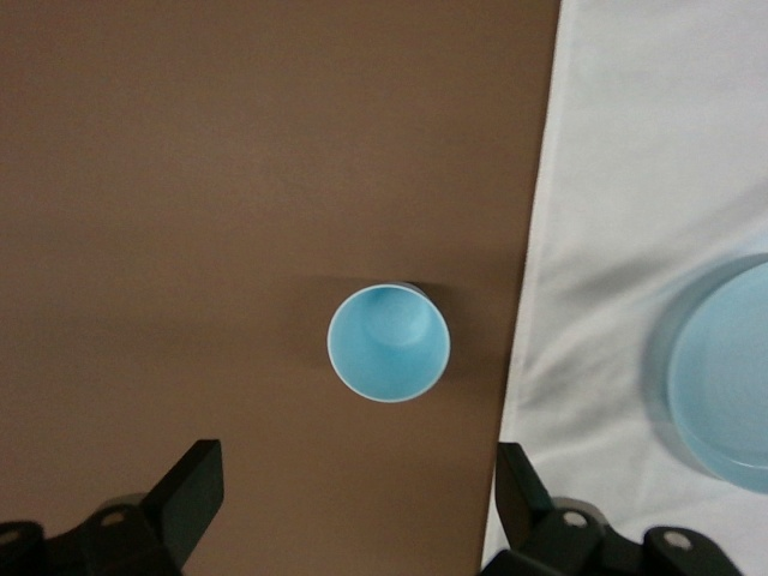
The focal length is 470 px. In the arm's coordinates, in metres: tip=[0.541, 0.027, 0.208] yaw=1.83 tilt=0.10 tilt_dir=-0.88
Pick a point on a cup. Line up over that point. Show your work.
Cup: pixel (388, 333)
Going straight down, the gripper lands at: (399, 336)
Gap right in the image ≈ -0.008 m
Gap up in the image ≈ 0.003 m
Image right, in the arm's axes = (cos(yaw), sin(yaw)) = (cos(1.83), sin(1.83)) = (-0.256, 0.967)
Image up, in the arm's axes = (-sin(yaw), cos(yaw)) = (-0.967, -0.256)
Move = gap right × image right + gap up × image up = -0.008 × (-0.256, 0.967) + 0.003 × (-0.967, -0.256) = (-0.001, -0.009) m
Goal = tip + move = (0.541, 0.027) + (-0.001, -0.009) = (0.540, 0.018) m
Length of the move = √((-0.001)² + (-0.009)²) = 0.009 m
Lined up to begin with (within 0.02 m)? 0.009 < 0.02, so yes
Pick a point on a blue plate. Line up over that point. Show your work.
Blue plate: pixel (718, 363)
Going straight down, the gripper lands at: (399, 336)
Gap right in the image ≈ 0.243 m
Gap up in the image ≈ -0.020 m
Image right, in the arm's axes = (cos(yaw), sin(yaw)) = (cos(1.83), sin(1.83)) = (-0.256, 0.967)
Image up, in the arm's axes = (-sin(yaw), cos(yaw)) = (-0.967, -0.256)
Move = gap right × image right + gap up × image up = 0.243 × (-0.256, 0.967) + (-0.020) × (-0.967, -0.256) = (-0.043, 0.240) m
Goal = tip + move = (0.541, 0.027) + (-0.043, 0.240) = (0.498, 0.267) m
Length of the move = √((-0.043)² + 0.240²) = 0.244 m
Lined up to begin with (within 0.02 m)? 0.244 ≥ 0.02, so no
